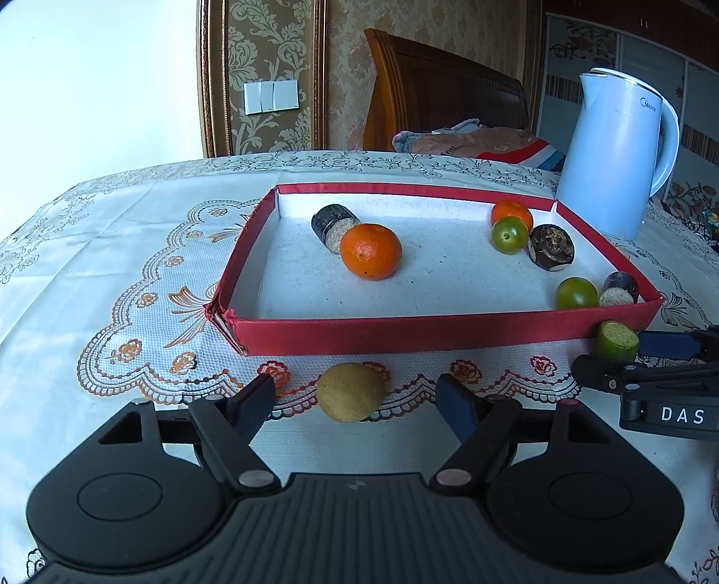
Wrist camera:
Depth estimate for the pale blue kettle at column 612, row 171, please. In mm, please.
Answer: I'd estimate 329 millimetres.
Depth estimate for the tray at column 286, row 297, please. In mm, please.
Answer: I'd estimate 225 millimetres.
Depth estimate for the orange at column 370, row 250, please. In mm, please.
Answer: I'd estimate 225 millimetres.
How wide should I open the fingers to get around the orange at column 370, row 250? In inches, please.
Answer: Something like 1.7 inches.
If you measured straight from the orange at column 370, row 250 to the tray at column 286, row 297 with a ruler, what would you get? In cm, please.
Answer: Roughly 6.5 centimetres.
